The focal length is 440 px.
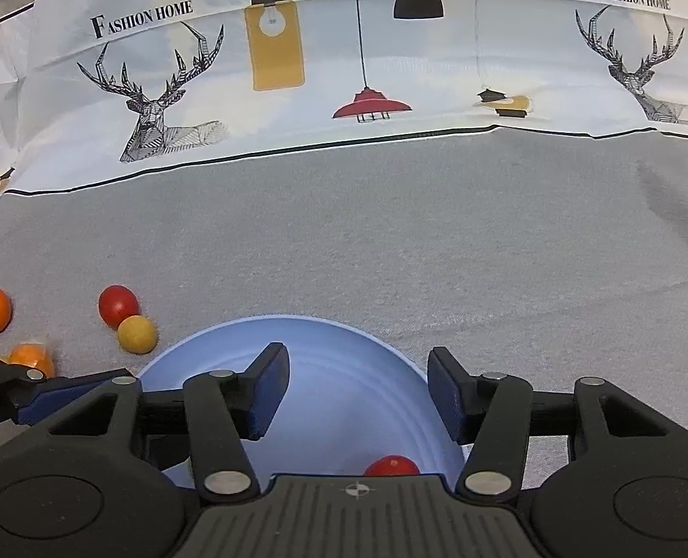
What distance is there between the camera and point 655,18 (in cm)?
41.3

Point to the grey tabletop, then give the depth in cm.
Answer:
(482, 240), 32.5 cm

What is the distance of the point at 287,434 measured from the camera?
0.241 meters

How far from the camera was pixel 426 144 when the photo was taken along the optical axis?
40.0 cm

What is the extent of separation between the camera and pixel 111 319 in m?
0.292

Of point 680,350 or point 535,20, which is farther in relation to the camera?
point 535,20

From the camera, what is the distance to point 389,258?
32.2 centimetres

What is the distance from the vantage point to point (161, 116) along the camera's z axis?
472 mm

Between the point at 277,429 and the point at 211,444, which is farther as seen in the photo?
the point at 277,429

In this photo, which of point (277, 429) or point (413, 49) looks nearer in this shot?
point (277, 429)

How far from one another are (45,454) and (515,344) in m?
0.266

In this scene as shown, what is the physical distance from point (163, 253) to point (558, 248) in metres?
0.314

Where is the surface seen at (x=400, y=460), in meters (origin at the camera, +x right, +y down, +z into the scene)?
(0.028, 0.092, 0.210)

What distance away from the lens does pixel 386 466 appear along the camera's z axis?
205mm

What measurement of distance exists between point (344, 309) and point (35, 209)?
0.354 meters

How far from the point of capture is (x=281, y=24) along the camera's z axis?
44.8cm

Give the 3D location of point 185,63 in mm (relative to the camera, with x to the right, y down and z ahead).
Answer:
(-194, -258, 469)

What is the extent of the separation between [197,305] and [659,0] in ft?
2.184

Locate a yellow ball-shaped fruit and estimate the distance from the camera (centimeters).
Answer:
(137, 334), 27.8 centimeters
